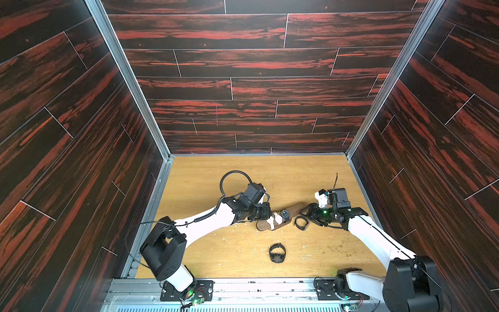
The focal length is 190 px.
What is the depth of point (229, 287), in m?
0.778
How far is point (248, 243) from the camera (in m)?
0.874
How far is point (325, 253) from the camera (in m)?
0.847
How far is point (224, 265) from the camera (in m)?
0.818
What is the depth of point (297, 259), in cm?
83.2
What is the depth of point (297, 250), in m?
0.854
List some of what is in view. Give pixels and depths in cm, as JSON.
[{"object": "black watch by stand", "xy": [295, 223], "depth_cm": 92.4}]
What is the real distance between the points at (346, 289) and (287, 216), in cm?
33.1
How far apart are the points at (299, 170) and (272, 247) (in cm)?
49.6
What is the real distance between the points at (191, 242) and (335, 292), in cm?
60.7
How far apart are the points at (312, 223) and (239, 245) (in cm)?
36.7
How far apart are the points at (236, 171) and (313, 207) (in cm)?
35.1
